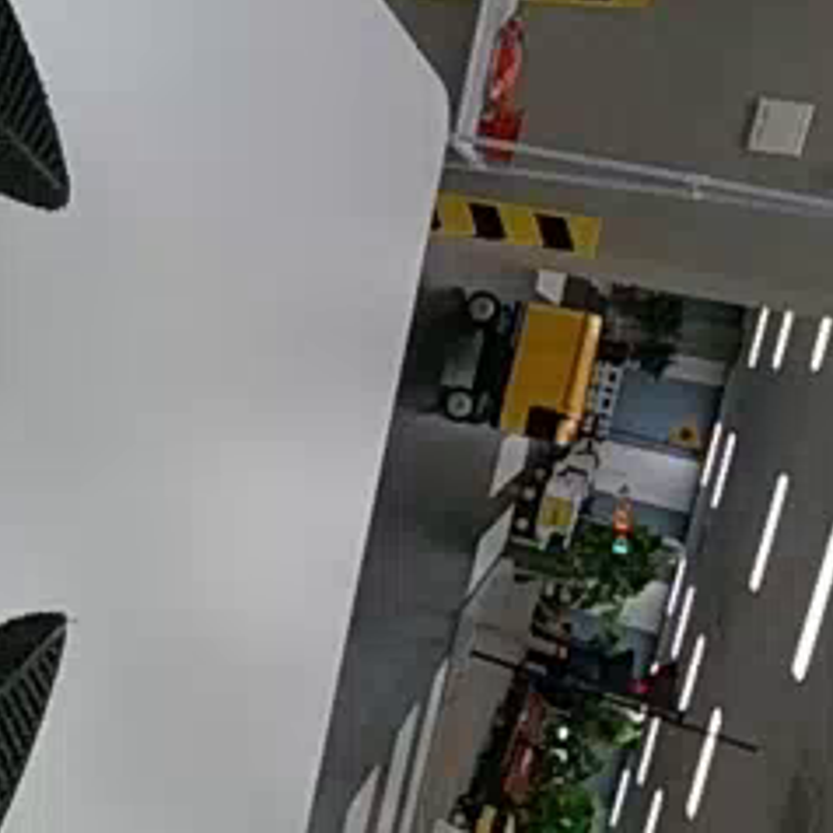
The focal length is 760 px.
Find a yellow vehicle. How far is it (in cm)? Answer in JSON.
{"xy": [519, 386], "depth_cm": 409.8}
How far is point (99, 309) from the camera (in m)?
0.262
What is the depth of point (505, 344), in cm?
426.5
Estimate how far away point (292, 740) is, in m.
0.566
